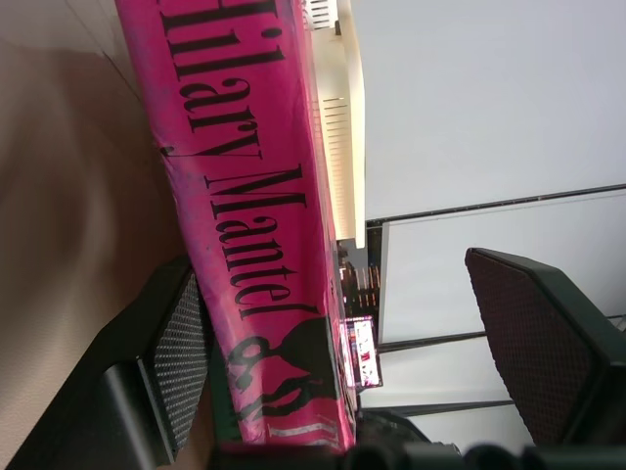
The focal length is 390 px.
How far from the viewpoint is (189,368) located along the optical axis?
0.08 meters

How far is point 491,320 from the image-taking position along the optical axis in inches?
3.70

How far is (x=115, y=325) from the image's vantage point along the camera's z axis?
0.225 feet

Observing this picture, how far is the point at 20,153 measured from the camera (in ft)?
0.29

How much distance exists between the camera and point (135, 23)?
0.06 metres

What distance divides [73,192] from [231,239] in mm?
55

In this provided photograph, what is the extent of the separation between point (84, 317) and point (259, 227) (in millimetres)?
58

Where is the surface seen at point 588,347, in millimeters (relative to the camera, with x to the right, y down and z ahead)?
(45, 18, 63)

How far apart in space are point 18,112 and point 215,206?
5.8 centimetres

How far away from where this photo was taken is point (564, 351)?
0.07 m

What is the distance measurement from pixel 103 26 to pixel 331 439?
151mm

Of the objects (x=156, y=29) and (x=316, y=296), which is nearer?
(x=156, y=29)

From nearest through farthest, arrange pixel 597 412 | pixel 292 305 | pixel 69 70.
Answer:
pixel 597 412
pixel 292 305
pixel 69 70

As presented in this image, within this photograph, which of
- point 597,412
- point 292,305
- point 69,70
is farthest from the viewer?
point 69,70

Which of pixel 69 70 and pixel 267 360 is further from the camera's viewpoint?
pixel 69 70

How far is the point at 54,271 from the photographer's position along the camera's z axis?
92mm

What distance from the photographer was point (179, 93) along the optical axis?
6.8 cm

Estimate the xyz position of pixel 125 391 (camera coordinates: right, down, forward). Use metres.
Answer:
(-0.031, 0.025, 0.063)

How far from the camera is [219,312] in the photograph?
83mm

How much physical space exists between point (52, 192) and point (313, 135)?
0.224ft

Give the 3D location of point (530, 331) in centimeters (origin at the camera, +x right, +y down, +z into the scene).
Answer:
(4.4, 1.9, 7.7)

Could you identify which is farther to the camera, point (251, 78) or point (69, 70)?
point (69, 70)
